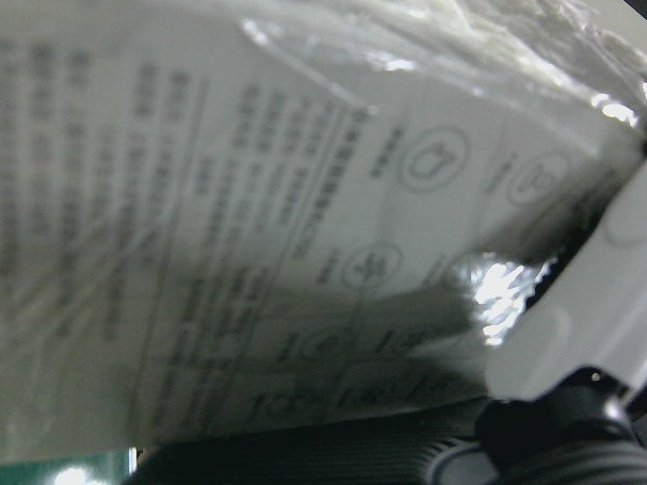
### What's the distance to point (80, 431) from the camera position? Roughly is fine.
about 0.13 meters

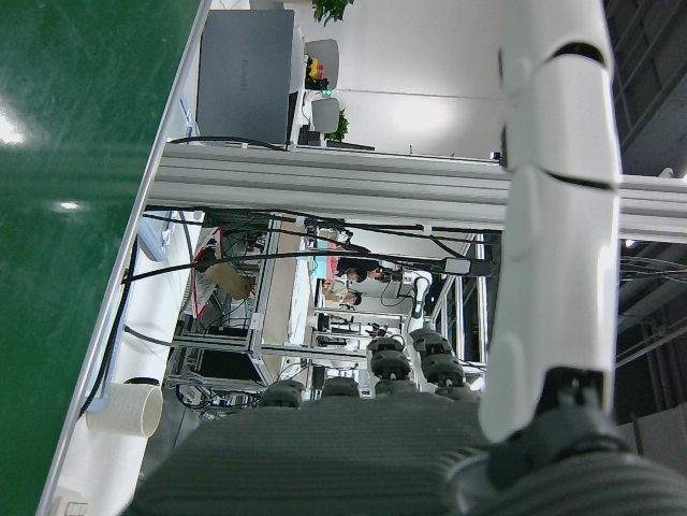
### What's the distance to point (572, 354) from the camera position? Roughly is fine.
about 0.07 meters

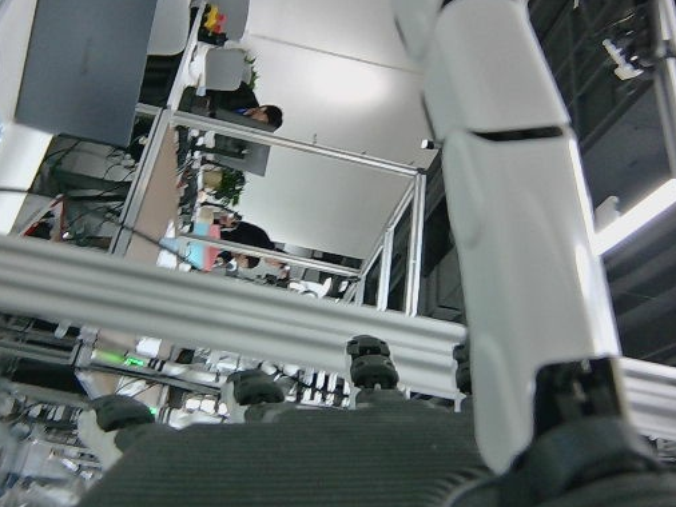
### What's the distance to point (78, 82) from the camera position? Roughly is fine.
about 1.15 meters

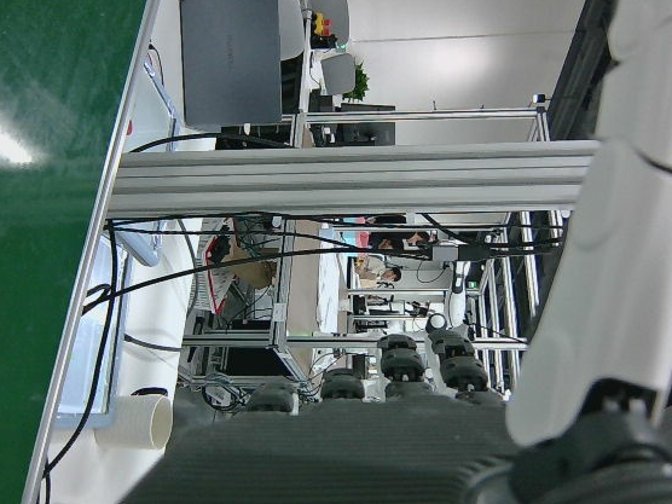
### What's the distance to point (18, 273) from the camera position? Roughly is fine.
about 0.30 meters

